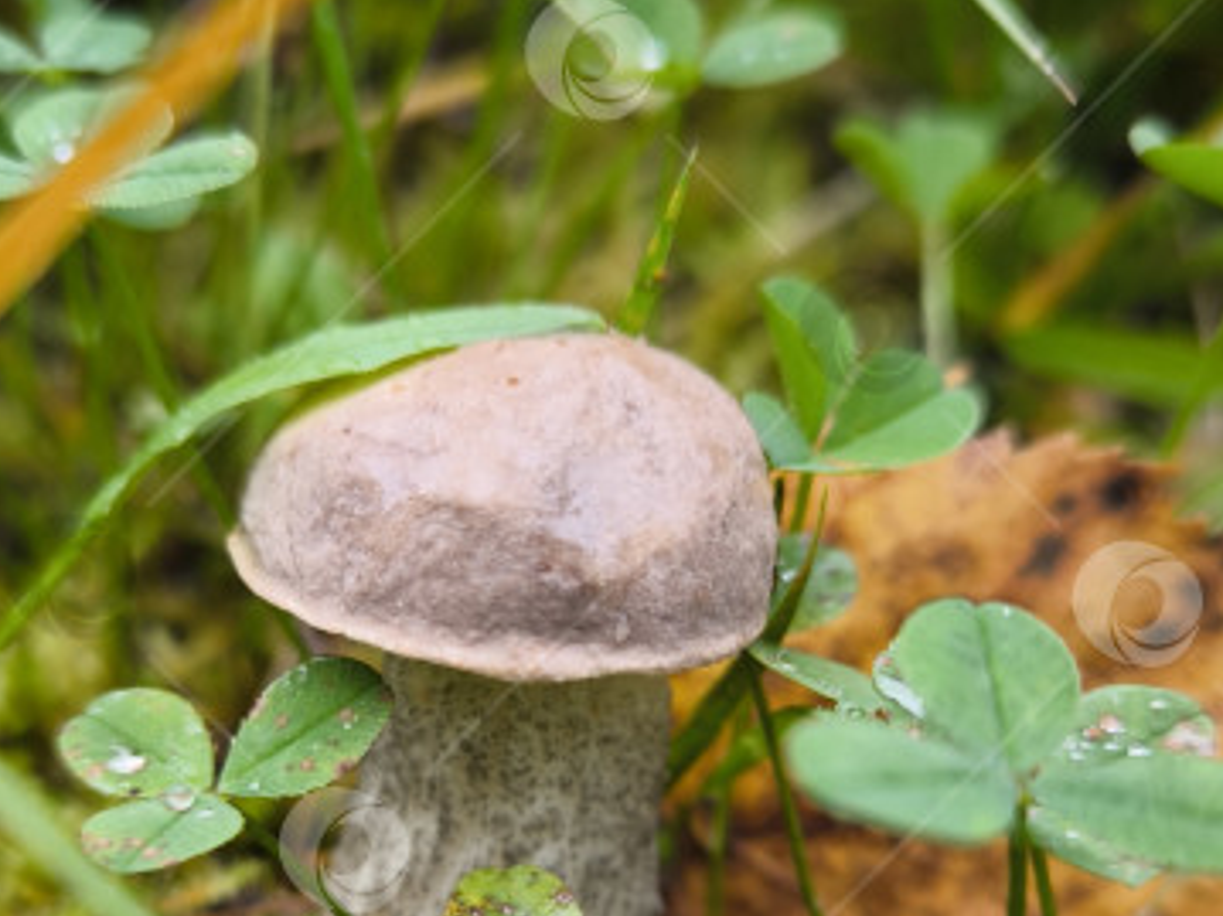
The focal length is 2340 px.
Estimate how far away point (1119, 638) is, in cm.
22.9
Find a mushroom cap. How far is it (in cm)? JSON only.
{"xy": [522, 512], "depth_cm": 17.4}
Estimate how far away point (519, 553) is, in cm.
17.3
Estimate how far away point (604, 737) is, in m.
0.20
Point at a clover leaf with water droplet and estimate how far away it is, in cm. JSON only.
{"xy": [1040, 757], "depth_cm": 15.7}
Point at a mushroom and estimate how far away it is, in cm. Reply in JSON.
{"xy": [509, 662], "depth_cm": 17.3}
